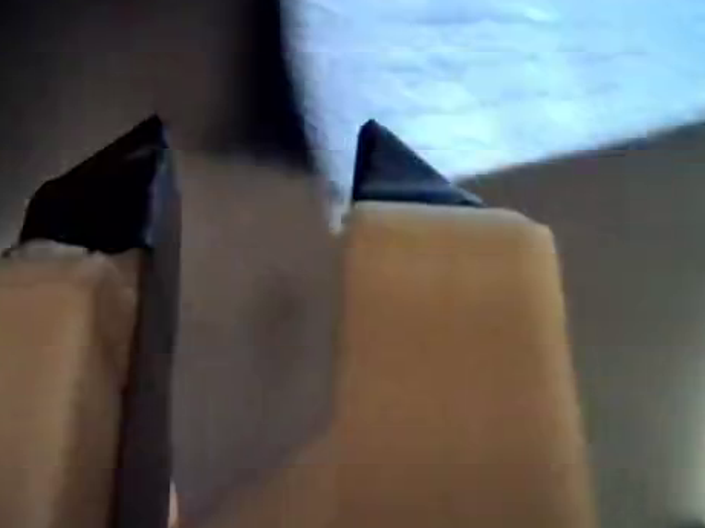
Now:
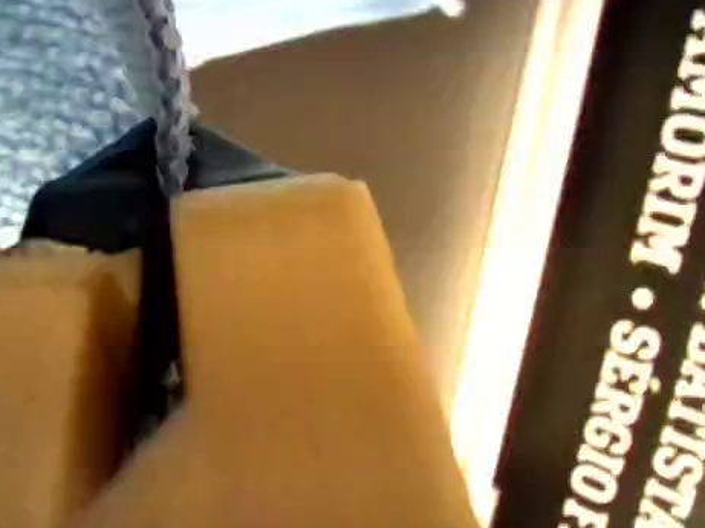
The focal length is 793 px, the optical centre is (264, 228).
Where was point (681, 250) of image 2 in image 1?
out of view
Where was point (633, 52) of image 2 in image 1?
out of view
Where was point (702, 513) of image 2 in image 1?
out of view
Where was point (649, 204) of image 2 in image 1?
out of view
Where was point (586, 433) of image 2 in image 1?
out of view
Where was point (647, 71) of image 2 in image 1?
out of view
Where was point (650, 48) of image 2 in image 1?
out of view
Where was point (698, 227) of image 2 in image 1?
out of view
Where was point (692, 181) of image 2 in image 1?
out of view
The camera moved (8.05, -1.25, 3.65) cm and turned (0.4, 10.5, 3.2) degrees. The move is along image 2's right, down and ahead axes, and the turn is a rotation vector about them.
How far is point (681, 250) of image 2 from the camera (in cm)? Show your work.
Same point in image 1: out of view, so can't triangulate
Depth ≈ 45.8 cm
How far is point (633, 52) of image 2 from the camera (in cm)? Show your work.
Same point in image 1: out of view, so can't triangulate
Depth ≈ 45.7 cm
